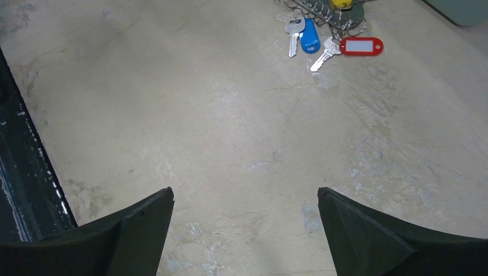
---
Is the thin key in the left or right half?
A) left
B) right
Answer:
B) right
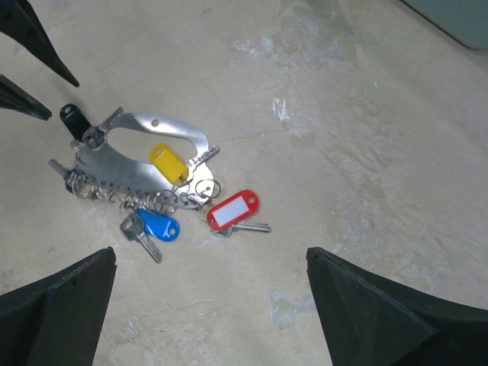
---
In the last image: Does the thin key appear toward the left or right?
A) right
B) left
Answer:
B) left
